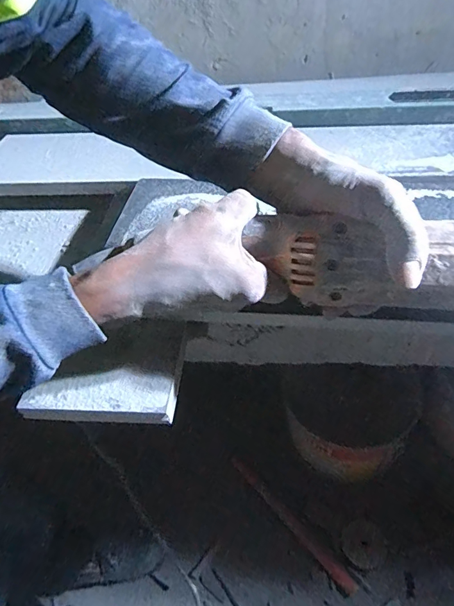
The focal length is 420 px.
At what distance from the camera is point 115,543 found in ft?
3.04

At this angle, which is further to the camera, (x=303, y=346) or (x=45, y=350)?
(x=303, y=346)

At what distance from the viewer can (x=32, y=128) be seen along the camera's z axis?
645mm

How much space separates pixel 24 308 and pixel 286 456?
0.91m

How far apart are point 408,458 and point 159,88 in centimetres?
93.8

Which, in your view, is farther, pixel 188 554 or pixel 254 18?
pixel 188 554

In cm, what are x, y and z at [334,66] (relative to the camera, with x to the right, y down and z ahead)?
(17.6, -38.7, 68.5)

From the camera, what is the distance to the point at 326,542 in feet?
3.05

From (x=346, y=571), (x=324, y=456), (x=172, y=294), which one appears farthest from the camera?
(x=324, y=456)

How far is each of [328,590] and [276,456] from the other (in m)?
0.29

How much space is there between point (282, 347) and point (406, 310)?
0.20 m

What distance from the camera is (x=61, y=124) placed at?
0.64m

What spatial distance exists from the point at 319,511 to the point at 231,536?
0.695 feet

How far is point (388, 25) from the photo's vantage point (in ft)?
2.12

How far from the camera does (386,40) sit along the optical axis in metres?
0.66

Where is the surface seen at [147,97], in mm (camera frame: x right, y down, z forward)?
(-59, -153, 312)

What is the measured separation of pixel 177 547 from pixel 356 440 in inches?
19.06

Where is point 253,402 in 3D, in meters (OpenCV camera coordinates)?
(0.069, 0.260, 1.093)

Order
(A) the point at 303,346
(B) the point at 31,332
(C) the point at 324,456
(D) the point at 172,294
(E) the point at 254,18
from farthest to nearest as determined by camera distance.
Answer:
1. (C) the point at 324,456
2. (E) the point at 254,18
3. (A) the point at 303,346
4. (D) the point at 172,294
5. (B) the point at 31,332

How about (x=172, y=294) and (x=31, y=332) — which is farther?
(x=172, y=294)

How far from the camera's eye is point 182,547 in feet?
3.15

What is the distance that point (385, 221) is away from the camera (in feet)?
0.89

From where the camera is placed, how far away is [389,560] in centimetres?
88.2
